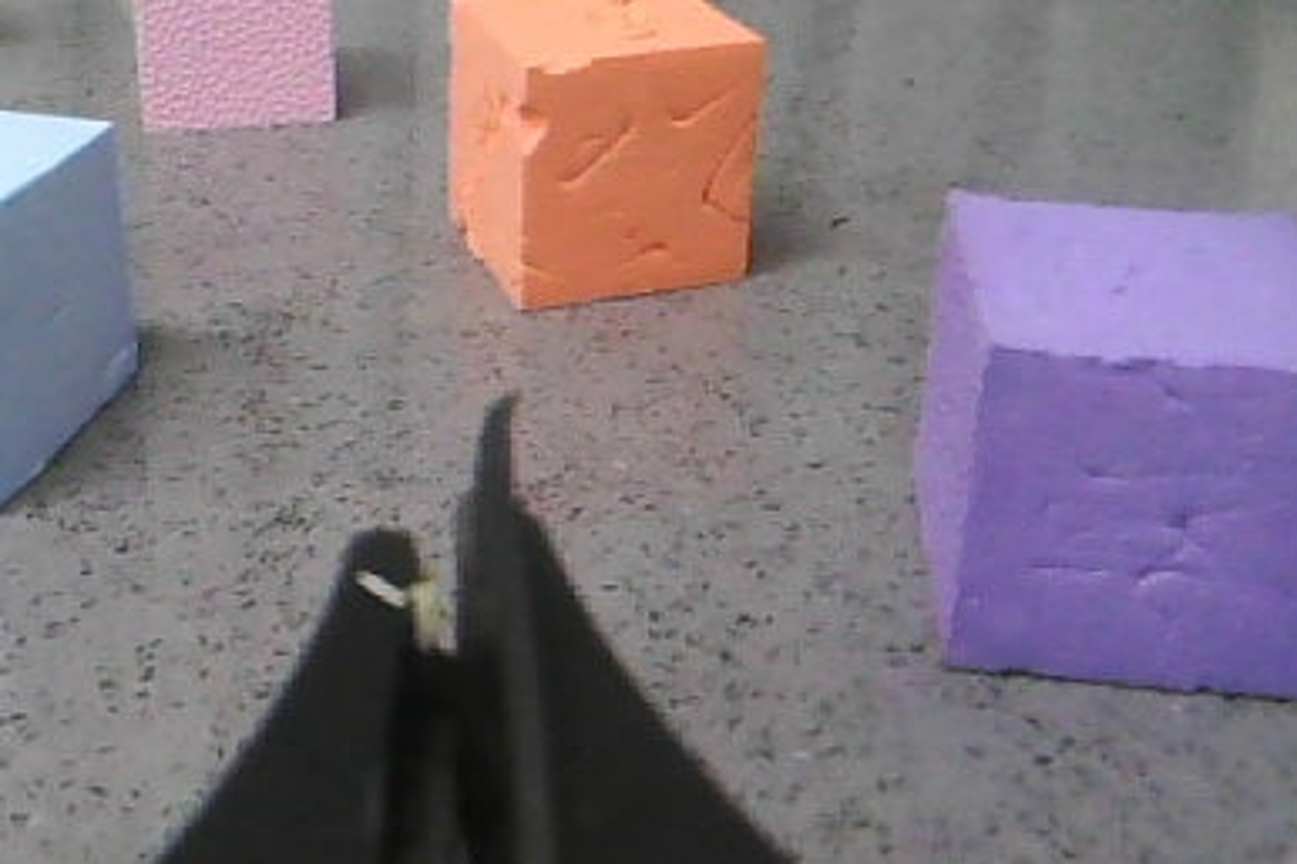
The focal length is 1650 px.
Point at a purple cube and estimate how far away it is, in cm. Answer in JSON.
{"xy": [1157, 395], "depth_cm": 24.6}
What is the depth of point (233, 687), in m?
0.270
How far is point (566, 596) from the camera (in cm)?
10.0
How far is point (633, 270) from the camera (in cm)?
39.7
